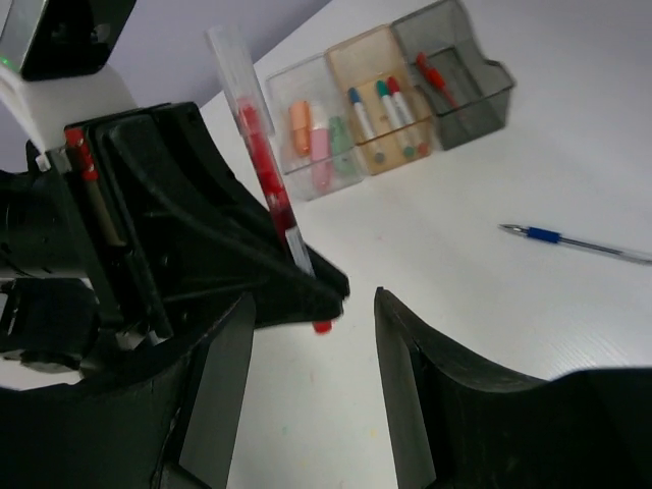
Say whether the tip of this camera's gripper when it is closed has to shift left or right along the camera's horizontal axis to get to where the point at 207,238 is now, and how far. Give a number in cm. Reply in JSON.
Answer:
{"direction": "left", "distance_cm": 4.5}

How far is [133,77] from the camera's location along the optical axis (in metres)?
0.560

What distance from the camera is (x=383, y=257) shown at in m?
0.421

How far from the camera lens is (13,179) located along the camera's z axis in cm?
19.1

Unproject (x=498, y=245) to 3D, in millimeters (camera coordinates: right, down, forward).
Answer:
(165, -2, 388)

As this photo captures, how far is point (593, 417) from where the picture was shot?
3.2 cm

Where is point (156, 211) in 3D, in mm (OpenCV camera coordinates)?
(-70, -15, 164)

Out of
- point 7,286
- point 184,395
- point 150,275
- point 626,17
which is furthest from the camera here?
point 626,17

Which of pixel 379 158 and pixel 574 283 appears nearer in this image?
pixel 574 283

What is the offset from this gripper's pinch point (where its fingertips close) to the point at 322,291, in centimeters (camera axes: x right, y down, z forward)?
(0.3, 0.0, 2.9)

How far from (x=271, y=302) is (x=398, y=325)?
0.088 metres

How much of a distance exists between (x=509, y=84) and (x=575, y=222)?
0.146m

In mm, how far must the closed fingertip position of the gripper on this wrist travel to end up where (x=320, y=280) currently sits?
34

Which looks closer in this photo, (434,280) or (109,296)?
(109,296)

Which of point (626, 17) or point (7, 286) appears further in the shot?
point (626, 17)

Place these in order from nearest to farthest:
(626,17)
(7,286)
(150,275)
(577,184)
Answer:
(150,275), (7,286), (577,184), (626,17)

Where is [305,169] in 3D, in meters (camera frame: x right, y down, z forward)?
(-0.024, -0.081, 0.423)

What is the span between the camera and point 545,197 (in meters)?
0.392

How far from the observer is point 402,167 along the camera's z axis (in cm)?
45.8

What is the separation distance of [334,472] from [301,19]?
633 mm

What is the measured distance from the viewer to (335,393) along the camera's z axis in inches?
14.95

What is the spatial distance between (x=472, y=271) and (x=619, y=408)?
37.3cm

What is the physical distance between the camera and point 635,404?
0.105ft

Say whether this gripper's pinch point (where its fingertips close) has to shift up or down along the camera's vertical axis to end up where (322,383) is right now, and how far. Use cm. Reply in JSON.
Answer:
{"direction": "down", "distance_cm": 11.2}

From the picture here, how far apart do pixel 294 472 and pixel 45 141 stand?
334 mm

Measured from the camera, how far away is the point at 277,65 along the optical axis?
595 mm

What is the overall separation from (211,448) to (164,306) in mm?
98
